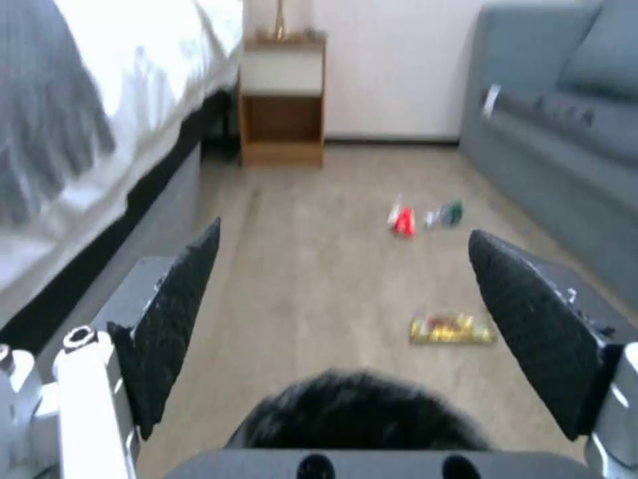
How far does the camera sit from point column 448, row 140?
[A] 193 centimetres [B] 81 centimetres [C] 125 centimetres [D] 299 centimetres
A
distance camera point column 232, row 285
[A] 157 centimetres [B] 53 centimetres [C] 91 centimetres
C
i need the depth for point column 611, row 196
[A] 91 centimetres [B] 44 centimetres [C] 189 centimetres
A
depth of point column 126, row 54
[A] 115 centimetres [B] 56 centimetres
B
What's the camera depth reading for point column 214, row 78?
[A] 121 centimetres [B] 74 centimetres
A
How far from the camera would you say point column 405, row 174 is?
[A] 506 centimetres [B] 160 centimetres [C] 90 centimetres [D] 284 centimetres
B
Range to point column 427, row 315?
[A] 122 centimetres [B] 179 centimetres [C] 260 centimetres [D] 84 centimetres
D
